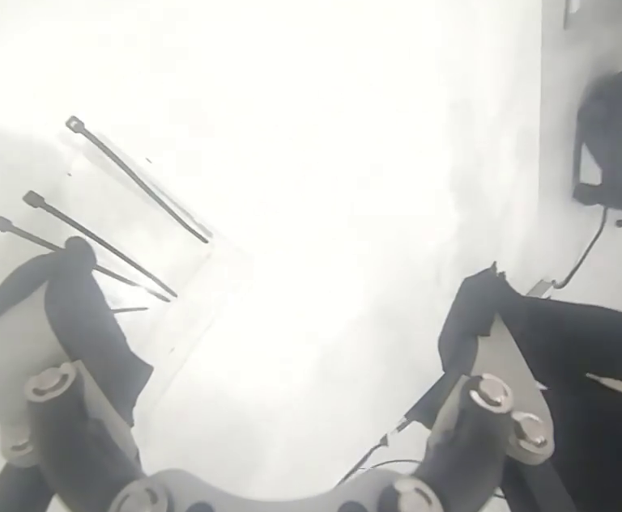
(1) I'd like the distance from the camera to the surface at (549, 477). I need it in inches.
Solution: 3.2
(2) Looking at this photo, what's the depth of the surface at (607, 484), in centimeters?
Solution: 52.6
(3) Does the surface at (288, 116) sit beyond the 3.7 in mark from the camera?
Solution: Yes.
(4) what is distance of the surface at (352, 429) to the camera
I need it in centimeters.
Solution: 34.4
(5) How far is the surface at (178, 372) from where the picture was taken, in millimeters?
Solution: 221
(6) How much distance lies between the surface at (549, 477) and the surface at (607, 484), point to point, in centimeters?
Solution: 63.0
